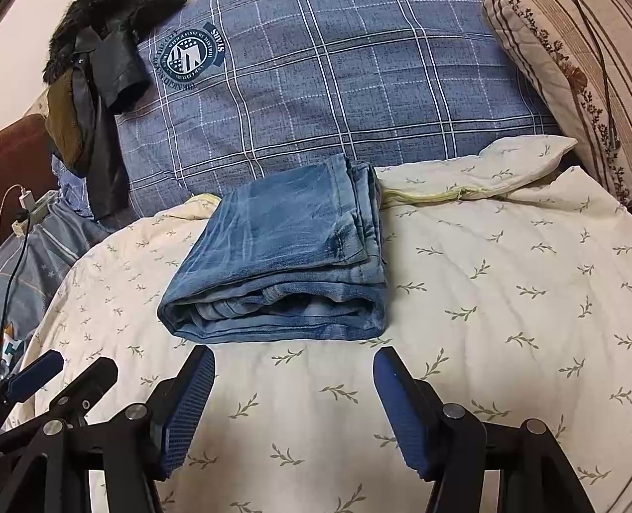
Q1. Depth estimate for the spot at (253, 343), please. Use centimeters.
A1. 25.3 centimeters

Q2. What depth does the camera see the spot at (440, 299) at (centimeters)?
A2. 23.4 centimeters

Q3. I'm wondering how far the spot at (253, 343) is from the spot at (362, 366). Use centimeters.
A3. 9.8 centimeters

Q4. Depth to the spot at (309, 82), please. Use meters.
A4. 0.425 meters

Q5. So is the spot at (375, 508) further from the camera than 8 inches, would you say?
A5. nope

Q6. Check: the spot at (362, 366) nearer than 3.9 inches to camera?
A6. nope

